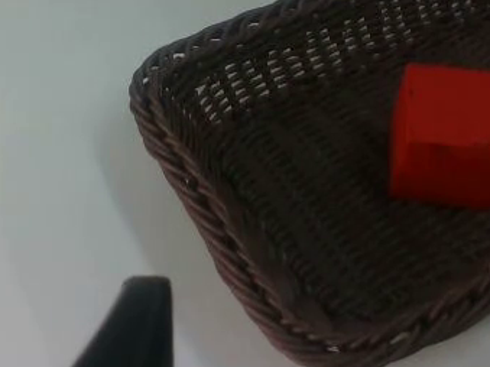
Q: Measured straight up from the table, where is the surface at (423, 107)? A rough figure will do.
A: approx. 60 millimetres
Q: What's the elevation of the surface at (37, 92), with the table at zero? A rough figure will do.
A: approx. 0 millimetres
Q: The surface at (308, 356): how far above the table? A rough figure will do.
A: approx. 54 millimetres
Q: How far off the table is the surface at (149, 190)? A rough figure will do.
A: approx. 0 millimetres
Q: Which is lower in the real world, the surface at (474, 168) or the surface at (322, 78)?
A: the surface at (322, 78)
